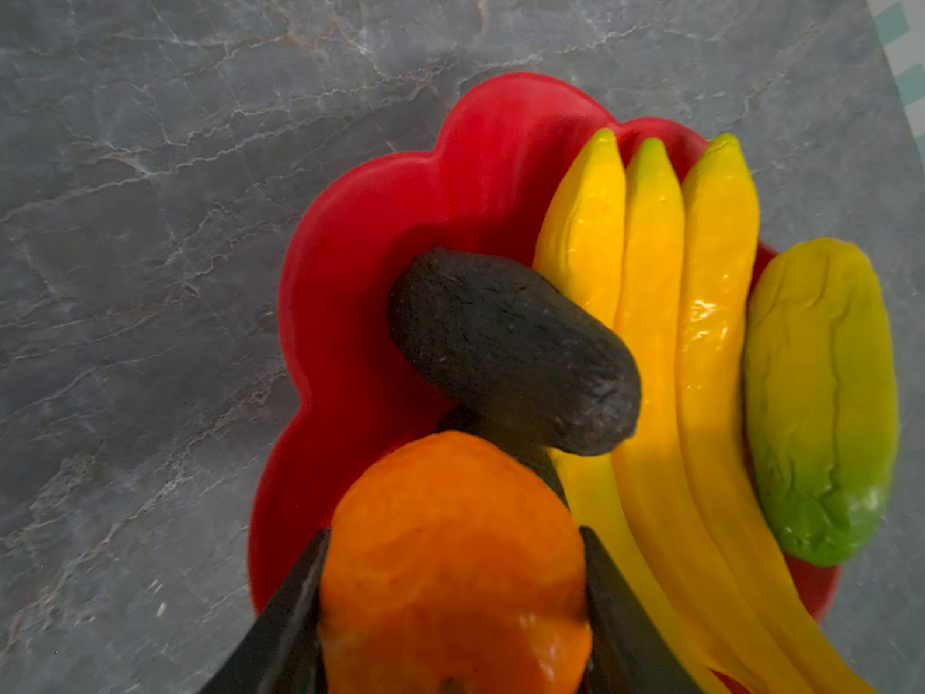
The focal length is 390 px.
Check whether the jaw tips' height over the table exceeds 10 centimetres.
No.
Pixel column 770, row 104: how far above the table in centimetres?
Roughly 0.0 centimetres.
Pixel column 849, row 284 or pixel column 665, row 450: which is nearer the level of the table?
Pixel column 665, row 450.
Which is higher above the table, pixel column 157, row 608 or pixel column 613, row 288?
Pixel column 613, row 288.
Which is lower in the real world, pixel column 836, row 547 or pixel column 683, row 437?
Pixel column 683, row 437.
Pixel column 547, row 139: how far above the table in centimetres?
Roughly 4.4 centimetres.
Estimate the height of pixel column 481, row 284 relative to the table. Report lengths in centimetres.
Roughly 5.4 centimetres.
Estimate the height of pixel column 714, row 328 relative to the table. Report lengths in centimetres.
Roughly 4.7 centimetres.
